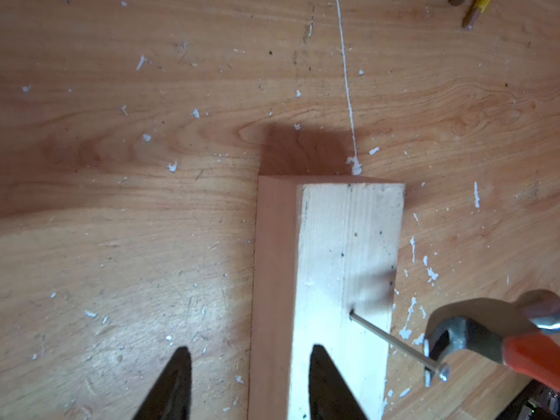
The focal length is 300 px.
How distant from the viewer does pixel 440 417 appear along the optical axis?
0.356 m

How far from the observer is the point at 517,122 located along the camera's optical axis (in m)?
0.349

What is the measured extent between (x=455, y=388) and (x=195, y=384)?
315 mm

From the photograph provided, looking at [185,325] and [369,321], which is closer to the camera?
[185,325]

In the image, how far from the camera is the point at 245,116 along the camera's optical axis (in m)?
0.165

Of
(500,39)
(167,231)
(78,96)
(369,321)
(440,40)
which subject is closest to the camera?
(78,96)

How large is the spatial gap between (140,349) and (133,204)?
7.1cm

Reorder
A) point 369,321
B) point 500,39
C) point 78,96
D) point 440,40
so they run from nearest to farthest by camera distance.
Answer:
point 78,96
point 369,321
point 440,40
point 500,39

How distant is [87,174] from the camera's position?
0.415ft

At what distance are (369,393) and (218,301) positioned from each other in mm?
111

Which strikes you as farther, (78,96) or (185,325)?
(185,325)

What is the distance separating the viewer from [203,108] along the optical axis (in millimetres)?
151

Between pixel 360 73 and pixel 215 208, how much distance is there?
0.131 meters

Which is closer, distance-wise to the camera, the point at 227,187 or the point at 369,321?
the point at 227,187

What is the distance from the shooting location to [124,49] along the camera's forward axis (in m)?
0.125

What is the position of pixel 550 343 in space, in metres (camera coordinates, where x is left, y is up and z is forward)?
(-0.127, -0.059, 0.162)

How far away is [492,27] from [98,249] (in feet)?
1.197

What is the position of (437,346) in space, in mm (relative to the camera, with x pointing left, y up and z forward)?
(-85, -70, 183)

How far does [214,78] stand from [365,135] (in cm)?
11.8

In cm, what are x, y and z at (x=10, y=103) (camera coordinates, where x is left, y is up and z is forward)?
(10.6, 3.9, 10.7)

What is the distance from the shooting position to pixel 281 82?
174 millimetres

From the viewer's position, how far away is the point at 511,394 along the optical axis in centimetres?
46.4

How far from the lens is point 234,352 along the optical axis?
190 mm
